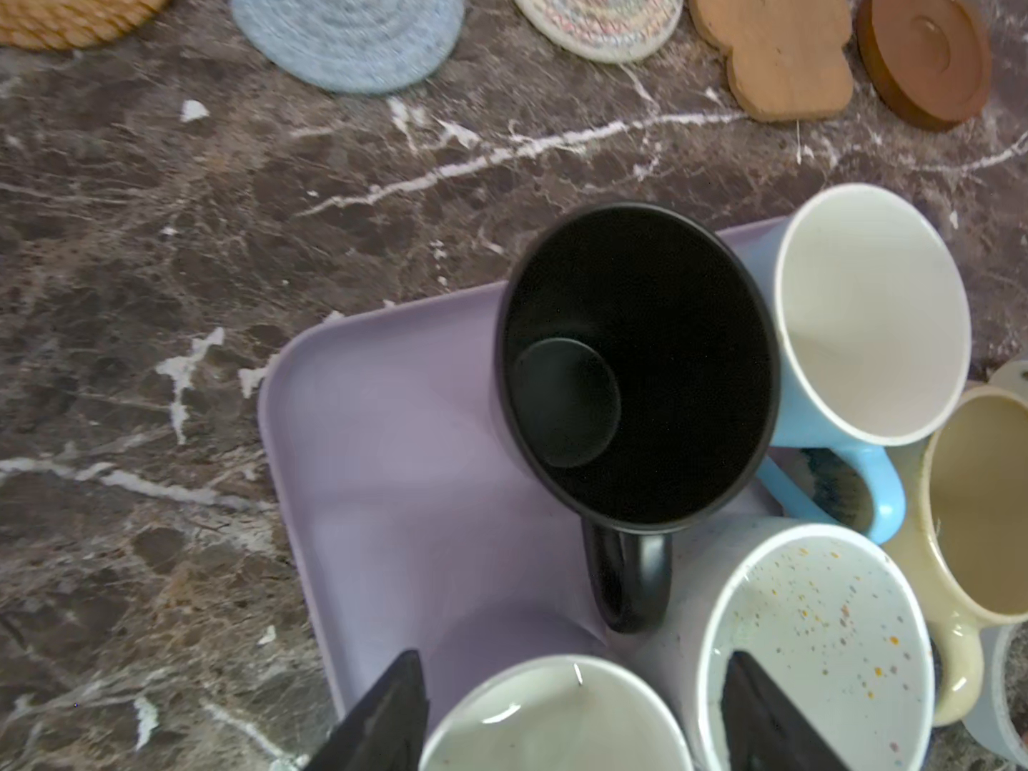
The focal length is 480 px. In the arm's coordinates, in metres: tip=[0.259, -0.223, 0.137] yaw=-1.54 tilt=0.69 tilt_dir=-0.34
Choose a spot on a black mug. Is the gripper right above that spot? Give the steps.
Black mug: pixel (634, 349)
Spot straight below the gripper: (484, 575)
Error right in the image ≈ 0.059 m
Error up in the image ≈ 0.091 m
Image right, in the arm's axes = (cos(yaw), sin(yaw)) = (cos(-1.54), sin(-1.54)) = (0.031, -1.000)
Image up, in the arm's axes = (-sin(yaw), cos(yaw)) = (1.000, 0.031)
Move = error right × image right + error up × image up = 0.059 × (0.031, -1.000) + 0.091 × (1.000, 0.031) = (0.093, -0.056) m
Target = tip + move = (0.259, -0.223) + (0.093, -0.056) = (0.352, -0.279) m
Distance to move = √(0.093² + (-0.056)²) = 0.109 m
Lined up (within 0.02 m)? 0.109 ≥ 0.02, so no
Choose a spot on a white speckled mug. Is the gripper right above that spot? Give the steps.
White speckled mug: pixel (786, 591)
Spot straight below the gripper: (484, 575)
Error right in the image ≈ 0.134 m
Error up in the image ≈ -0.009 m
Image right, in the arm's axes = (cos(yaw), sin(yaw)) = (cos(-1.54), sin(-1.54)) = (0.031, -1.000)
Image up, in the arm's axes = (-sin(yaw), cos(yaw)) = (1.000, 0.031)
Move = error right × image right + error up × image up = 0.134 × (0.031, -1.000) + (-0.009) × (1.000, 0.031) = (-0.005, -0.134) m
Target = tip + move = (0.259, -0.223) + (-0.005, -0.134) = (0.254, -0.357) m
Distance to move = √((-0.005)² + (-0.134)²) = 0.134 m
Lined up (within 0.02 m)? 0.134 ≥ 0.02, so no
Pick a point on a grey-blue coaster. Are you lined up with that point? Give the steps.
Grey-blue coaster: pixel (357, 33)
Spot straight below the gripper: (484, 575)
Error right in the image ≈ -0.065 m
Error up in the image ≈ 0.231 m
Image right, in the arm's axes = (cos(yaw), sin(yaw)) = (cos(-1.54), sin(-1.54)) = (0.031, -1.000)
Image up, in the arm's axes = (-sin(yaw), cos(yaw)) = (1.000, 0.031)
Move = error right × image right + error up × image up = -0.065 × (0.031, -1.000) + 0.231 × (1.000, 0.031) = (0.229, 0.072) m
Target = tip + move = (0.259, -0.223) + (0.229, 0.072) = (0.488, -0.151) m
Distance to move = √(0.229² + 0.072²) = 0.240 m
Lined up (within 0.02 m)? 0.240 ≥ 0.02, so no
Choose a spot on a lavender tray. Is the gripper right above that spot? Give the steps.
Lavender tray: pixel (429, 534)
Spot straight below the gripper: (484, 575)
Error right in the image ≈ -0.023 m
Error up in the image ≈ 0.017 m
Image right, in the arm's axes = (cos(yaw), sin(yaw)) = (cos(-1.54), sin(-1.54)) = (0.031, -1.000)
Image up, in the arm's axes = (-sin(yaw), cos(yaw)) = (1.000, 0.031)
Move = error right × image right + error up × image up = -0.023 × (0.031, -1.000) + 0.017 × (1.000, 0.031) = (0.016, 0.024) m
Target = tip + move = (0.259, -0.223) + (0.016, 0.024) = (0.275, -0.199) m
Distance to move = √(0.016² + 0.024²) = 0.029 m
Lined up (within 0.02 m)? 0.029 ≥ 0.02, so no
